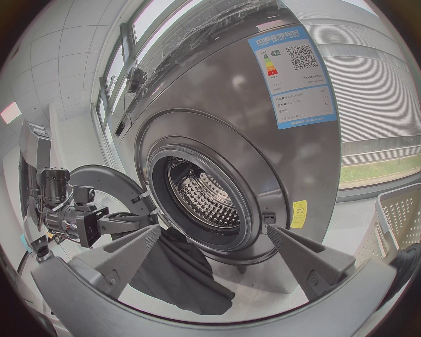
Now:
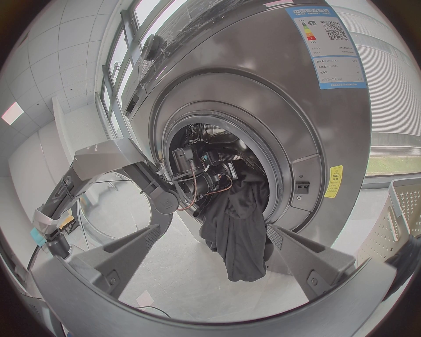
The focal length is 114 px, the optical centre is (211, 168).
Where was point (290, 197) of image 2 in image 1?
[260, 225]
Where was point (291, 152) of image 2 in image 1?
[256, 187]
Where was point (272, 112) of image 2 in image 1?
[234, 151]
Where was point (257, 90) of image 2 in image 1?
[220, 131]
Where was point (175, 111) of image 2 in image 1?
[155, 142]
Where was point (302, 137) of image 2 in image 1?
[265, 174]
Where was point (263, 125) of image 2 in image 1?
[227, 162]
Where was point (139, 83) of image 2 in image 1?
[124, 112]
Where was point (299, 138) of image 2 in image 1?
[261, 176]
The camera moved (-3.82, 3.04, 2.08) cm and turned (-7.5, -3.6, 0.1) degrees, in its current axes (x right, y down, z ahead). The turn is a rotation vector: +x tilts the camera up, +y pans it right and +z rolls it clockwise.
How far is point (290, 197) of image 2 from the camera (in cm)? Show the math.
Match in image 1: (260, 225)
Lens distortion: too large to triangulate
Depth by eye ≈ 17.4 cm
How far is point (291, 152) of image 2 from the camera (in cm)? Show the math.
Match in image 1: (256, 187)
Lens distortion: too large to triangulate
Depth by eye ≈ 14.2 cm
